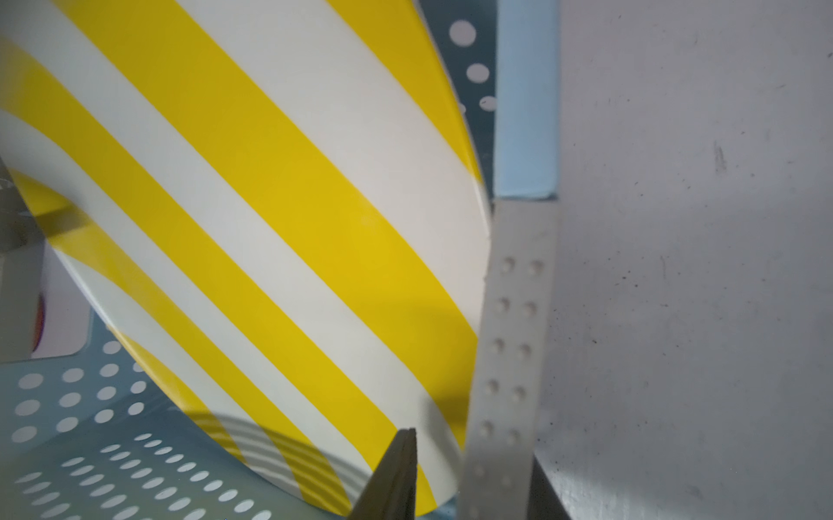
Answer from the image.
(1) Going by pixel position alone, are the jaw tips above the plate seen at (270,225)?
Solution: no
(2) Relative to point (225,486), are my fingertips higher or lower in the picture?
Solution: higher
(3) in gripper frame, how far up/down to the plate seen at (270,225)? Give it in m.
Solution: up: 0.054 metres
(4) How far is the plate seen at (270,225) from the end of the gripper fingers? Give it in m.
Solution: about 0.085 metres
